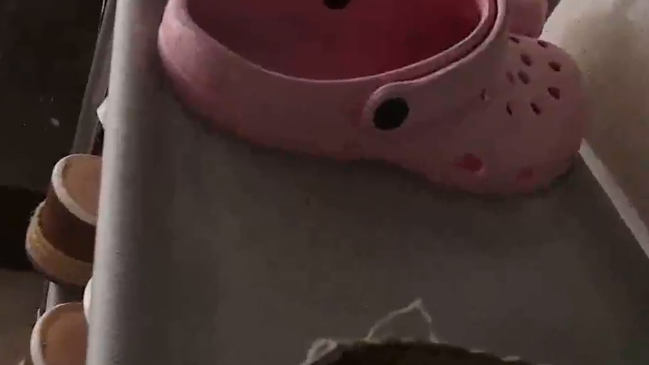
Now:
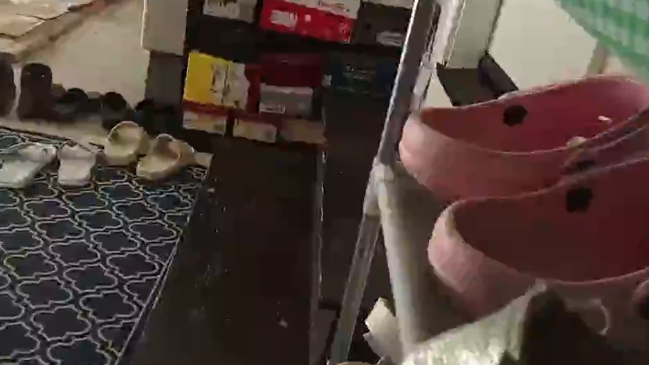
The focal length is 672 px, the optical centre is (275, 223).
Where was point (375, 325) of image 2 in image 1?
[102, 113]
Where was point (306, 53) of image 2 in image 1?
out of view
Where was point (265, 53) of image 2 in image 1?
out of view
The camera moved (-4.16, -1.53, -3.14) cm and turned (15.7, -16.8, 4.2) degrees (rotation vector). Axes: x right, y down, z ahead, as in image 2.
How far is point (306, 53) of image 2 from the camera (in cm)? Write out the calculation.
In image 1: out of view, so can't triangulate
Depth ≈ 204.7 cm
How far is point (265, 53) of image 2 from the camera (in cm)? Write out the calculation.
In image 1: out of view, so can't triangulate
Depth ≈ 206.0 cm
